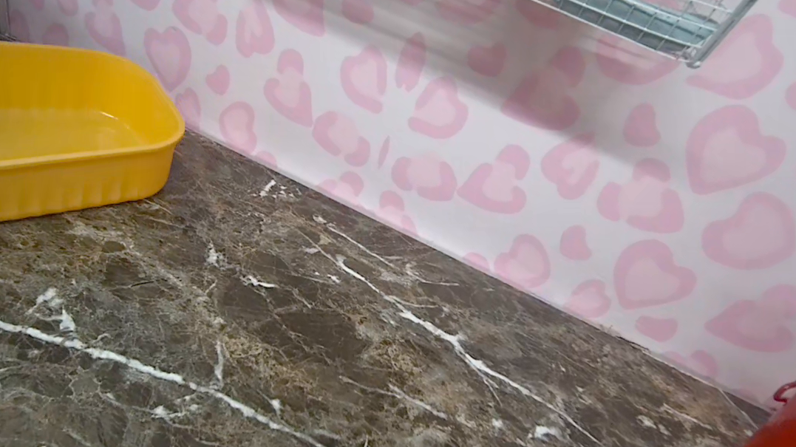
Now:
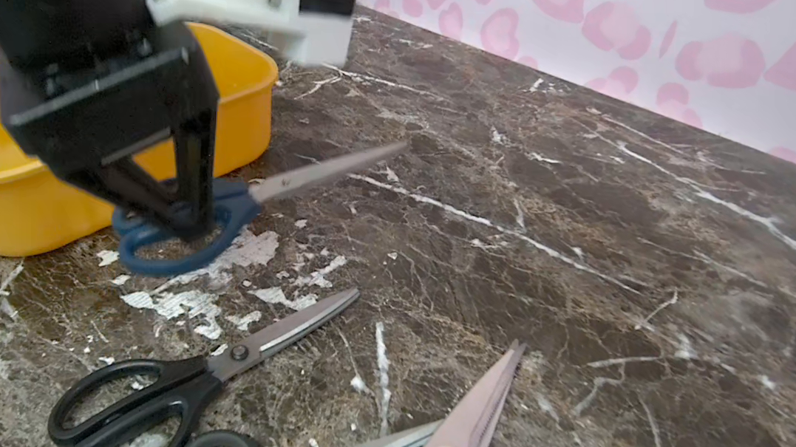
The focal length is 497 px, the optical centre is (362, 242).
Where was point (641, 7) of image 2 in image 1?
[360, 120]
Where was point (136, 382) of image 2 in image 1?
out of view
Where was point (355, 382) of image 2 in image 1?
out of view
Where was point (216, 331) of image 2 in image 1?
out of view
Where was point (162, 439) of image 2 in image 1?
out of view
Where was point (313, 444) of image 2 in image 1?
out of view
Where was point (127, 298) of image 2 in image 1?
out of view
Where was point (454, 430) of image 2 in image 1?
out of view
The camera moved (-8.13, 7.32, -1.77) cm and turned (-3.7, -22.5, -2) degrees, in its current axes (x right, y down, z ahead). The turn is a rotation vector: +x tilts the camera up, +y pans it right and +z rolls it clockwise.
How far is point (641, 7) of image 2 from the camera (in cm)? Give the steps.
In image 1: (360, 120)
Lens distortion: small, but non-square pixels can throw off triangulation
Estimated depth ≈ 52.6 cm
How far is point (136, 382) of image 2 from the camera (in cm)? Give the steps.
In image 1: out of view, so can't triangulate
Estimated depth ≈ 25.8 cm
